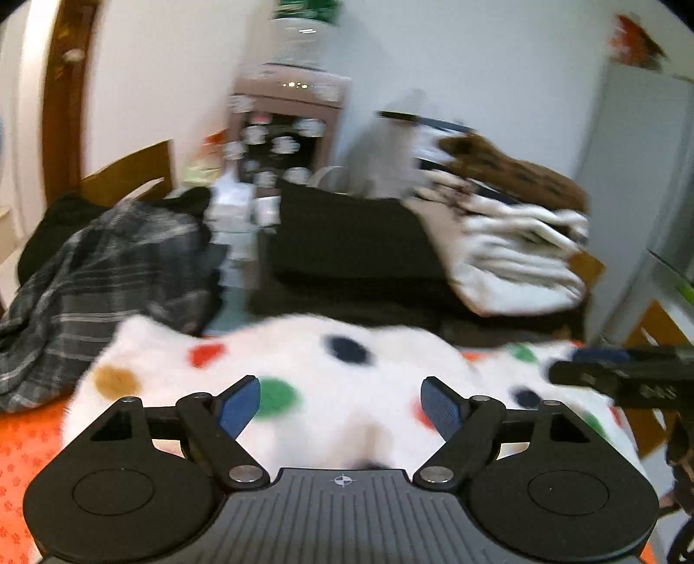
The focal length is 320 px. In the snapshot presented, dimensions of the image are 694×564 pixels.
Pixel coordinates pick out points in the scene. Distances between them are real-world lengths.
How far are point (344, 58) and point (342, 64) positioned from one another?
0.072ft

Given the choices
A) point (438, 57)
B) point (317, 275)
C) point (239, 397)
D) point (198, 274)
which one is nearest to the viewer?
point (239, 397)

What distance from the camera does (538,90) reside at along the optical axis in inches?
33.01

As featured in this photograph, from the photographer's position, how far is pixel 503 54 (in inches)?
29.85

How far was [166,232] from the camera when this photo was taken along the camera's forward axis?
0.250 m

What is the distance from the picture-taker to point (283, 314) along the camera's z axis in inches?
15.25

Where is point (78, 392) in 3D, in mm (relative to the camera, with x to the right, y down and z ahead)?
(-179, 62, 157)

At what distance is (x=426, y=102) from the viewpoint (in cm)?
76.5

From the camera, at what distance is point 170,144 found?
0.752m

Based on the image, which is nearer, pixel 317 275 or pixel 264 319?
pixel 317 275

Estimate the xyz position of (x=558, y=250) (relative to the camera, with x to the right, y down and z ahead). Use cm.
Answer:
(33.3, -7.7, 41.7)

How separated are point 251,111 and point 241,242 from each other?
33.8 centimetres

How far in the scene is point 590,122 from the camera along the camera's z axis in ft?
2.998

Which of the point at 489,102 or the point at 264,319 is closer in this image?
the point at 264,319

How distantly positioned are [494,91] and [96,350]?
1215 mm

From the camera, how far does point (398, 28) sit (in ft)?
2.294

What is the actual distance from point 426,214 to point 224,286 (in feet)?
1.056
